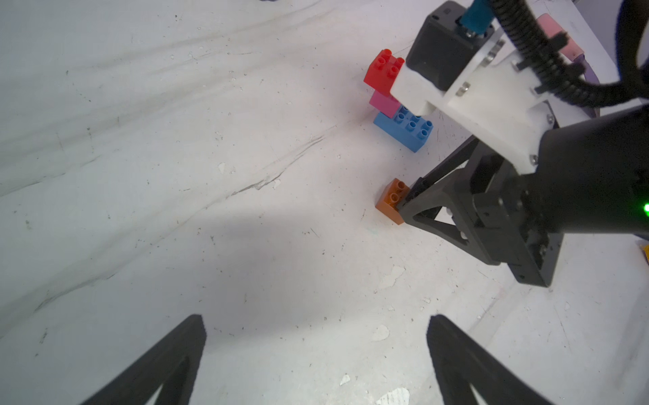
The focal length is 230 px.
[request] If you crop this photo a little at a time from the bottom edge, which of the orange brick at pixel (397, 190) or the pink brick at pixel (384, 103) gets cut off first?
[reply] the orange brick
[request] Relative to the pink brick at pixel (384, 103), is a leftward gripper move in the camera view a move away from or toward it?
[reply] away from
